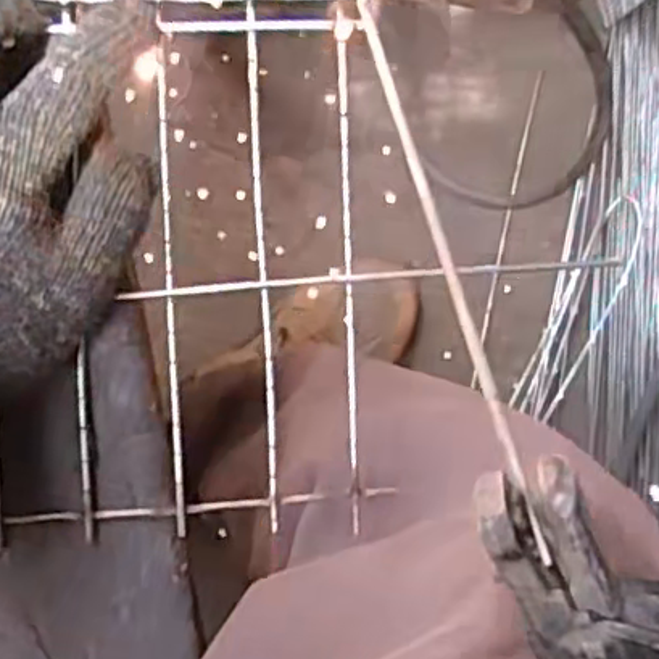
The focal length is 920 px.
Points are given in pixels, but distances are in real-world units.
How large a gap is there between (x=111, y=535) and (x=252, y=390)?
0.23 metres

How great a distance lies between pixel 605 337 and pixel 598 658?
2.007 ft

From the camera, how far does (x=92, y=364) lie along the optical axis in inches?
15.16

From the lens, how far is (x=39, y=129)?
1.138ft

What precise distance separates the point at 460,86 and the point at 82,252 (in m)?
0.55

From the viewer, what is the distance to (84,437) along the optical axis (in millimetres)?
378

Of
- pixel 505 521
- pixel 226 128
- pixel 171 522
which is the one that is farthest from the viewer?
pixel 226 128

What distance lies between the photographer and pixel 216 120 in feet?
2.58

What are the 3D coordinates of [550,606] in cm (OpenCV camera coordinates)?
(5.9, 7.4, 24.4)

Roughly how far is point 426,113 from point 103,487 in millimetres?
545

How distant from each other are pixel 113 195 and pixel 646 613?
24.2 cm

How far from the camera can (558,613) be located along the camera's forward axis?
0.804 feet

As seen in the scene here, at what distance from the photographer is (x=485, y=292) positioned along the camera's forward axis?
0.82 meters

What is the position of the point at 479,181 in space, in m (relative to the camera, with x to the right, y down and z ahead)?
(0.135, -0.134, 0.837)

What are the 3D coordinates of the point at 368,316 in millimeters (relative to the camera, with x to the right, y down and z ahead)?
(32, -11, 764)

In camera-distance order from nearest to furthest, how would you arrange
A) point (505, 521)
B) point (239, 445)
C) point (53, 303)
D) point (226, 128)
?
point (505, 521), point (53, 303), point (239, 445), point (226, 128)

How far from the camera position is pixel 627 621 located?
0.820 ft

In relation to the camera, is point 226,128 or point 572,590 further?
point 226,128

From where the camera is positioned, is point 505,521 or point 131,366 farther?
point 131,366

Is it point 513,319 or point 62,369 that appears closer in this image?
point 62,369

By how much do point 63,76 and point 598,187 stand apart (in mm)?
591

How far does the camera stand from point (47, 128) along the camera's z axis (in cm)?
34.8

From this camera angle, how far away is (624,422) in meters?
0.83
